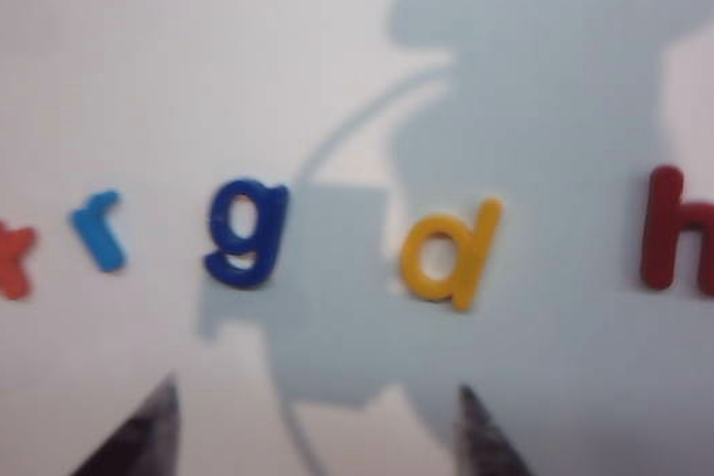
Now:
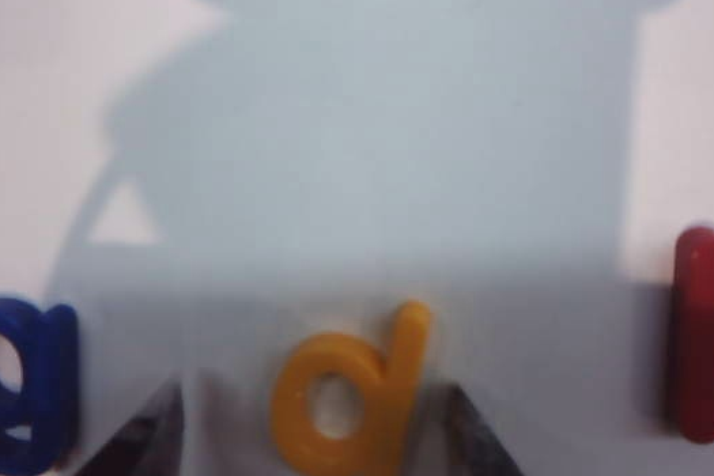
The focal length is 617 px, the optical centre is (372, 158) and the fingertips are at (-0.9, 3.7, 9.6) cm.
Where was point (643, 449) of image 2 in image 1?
[621, 298]
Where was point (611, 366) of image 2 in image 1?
[607, 245]
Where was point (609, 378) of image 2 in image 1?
[605, 253]
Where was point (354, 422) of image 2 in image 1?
[449, 268]
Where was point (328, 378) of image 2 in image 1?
[437, 239]
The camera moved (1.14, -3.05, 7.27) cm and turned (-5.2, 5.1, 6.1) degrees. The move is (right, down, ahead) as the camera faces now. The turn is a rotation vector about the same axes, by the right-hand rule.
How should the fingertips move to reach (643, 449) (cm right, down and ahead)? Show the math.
Match in image 1: (621, 298)
Lens distortion: small
Corrected for the turn = (621, 298) rotated by (5.2, -5.1, -6.1) degrees = (566, 214)
Shift in y = 214 - 449 = -235 px
Pixels from centre = 214 - 158 = 56 px
Depth = (focal length * move down - pixels from centre * move ahead) / shift = (617 * (-3.05) - 56 * 7.27) / (-235) = (-1881.85 - 407.12) / (-235) = -2288.97 / (-235) = 9.7 cm
Right of the camera = (x - centre x) * depth / focal length = (643 - 372) * 9.7 / 617 = 4.3 cm
Down from the camera = (y - centre y) * depth / focal length = (449 - 158) * 9.7 / 617 = 4.6 cm
Offset = (right, down, depth) - fingertips = (4.3, 4.6, 9.7) - (-0.9, 3.7, 9.6) = (5.2, 0.9, 0.1) cm
If I closed now, would that point be between the fingertips? no
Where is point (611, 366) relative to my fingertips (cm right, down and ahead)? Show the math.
Match in image 1: (607, 245)
Lens distortion: small
Corrected for the turn = (607, 245) rotated by (5.2, -5.1, -6.1) degrees = (549, 165)
Shift in y = 165 - 366 = -201 px
Pixels from centre = 165 - 158 = 7 px
Depth = (focal length * move down - pixels from centre * move ahead) / shift = (617 * (-3.05) - 7 * 7.27) / (-201) = (-1881.85 - 50.89) / (-201) = -1932.74 / (-201) = 9.6 cm
Right of the camera = (x - centre x) * depth / focal length = (611 - 372) * 9.6 / 617 = 3.7 cm
Down from the camera = (y - centre y) * depth / focal length = (366 - 158) * 9.6 / 617 = 3.2 cm
Offset = (right, down, depth) - fingertips = (3.7, 3.2, 9.6) - (-0.9, 3.7, 9.6) = (4.6, -0.5, 0.0) cm
If I closed now, would that point be between the fingertips? maybe
